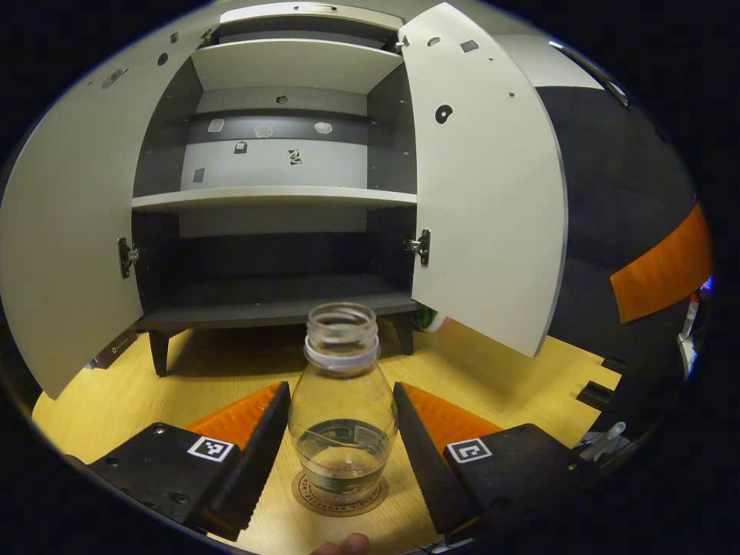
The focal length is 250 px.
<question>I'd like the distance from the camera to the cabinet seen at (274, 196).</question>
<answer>31 centimeters.</answer>
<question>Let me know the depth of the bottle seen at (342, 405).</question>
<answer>10 centimeters.</answer>
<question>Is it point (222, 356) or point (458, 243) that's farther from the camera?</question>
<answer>Point (222, 356).</answer>
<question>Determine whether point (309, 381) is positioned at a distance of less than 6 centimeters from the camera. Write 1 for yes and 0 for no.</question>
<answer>0</answer>
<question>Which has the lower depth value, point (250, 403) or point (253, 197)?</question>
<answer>Point (250, 403).</answer>
